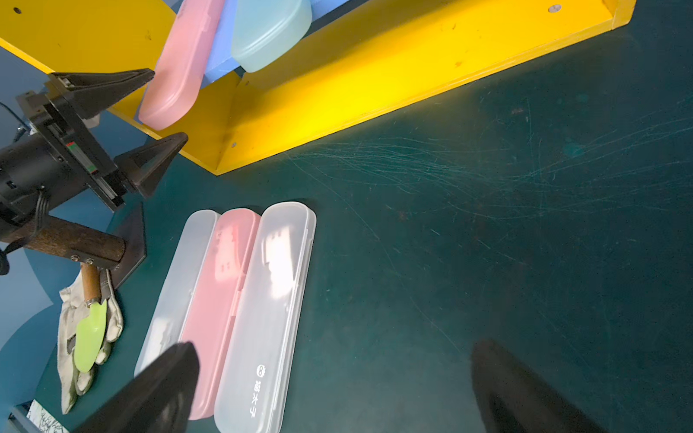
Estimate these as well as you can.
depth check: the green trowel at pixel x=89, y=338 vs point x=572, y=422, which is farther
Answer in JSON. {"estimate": "green trowel at pixel x=89, y=338"}
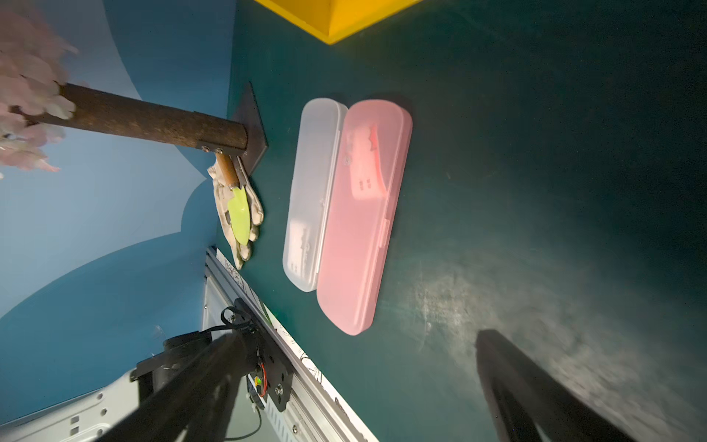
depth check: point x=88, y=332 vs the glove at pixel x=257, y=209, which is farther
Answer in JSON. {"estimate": "point x=88, y=332"}
